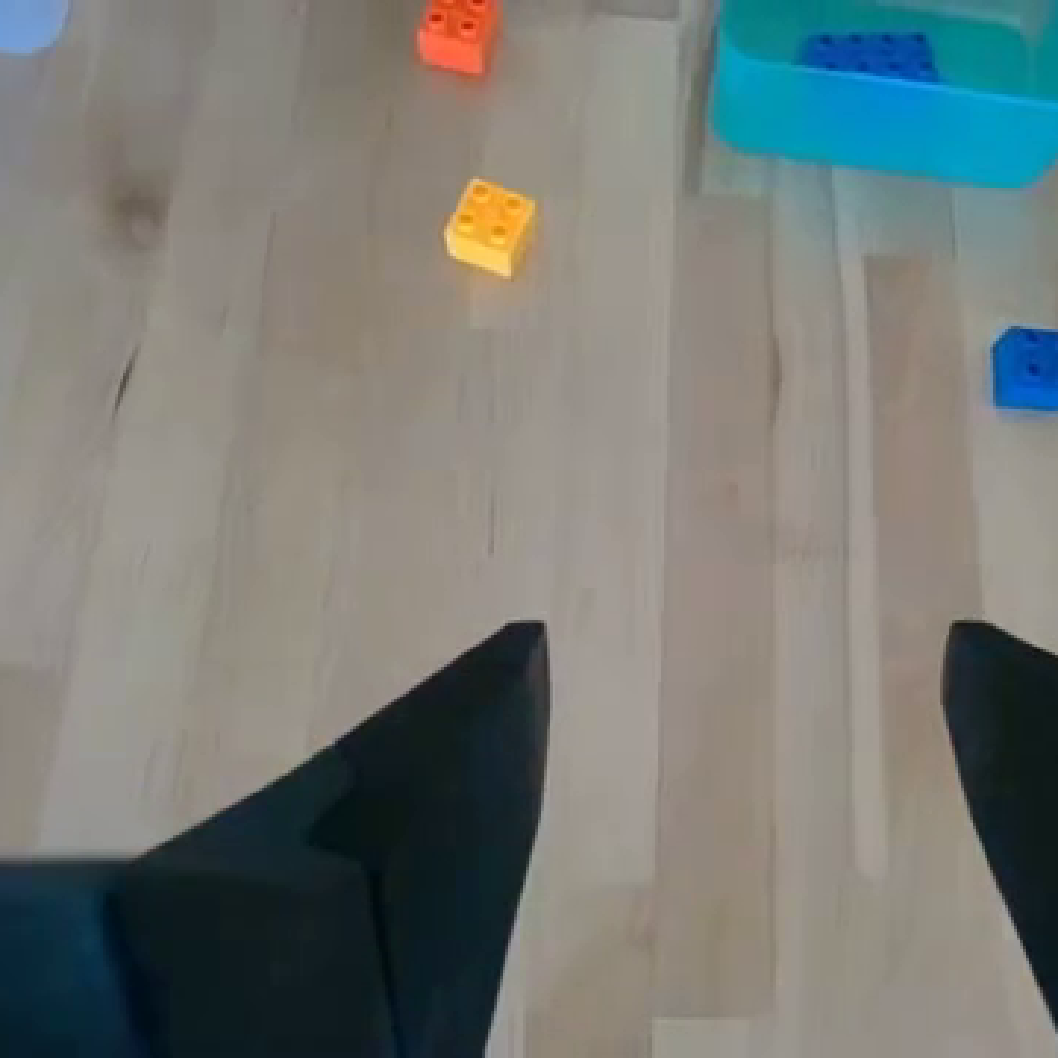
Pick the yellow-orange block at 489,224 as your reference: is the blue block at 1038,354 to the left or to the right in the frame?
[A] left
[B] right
B
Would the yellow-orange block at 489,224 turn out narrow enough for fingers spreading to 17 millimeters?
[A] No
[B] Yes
A
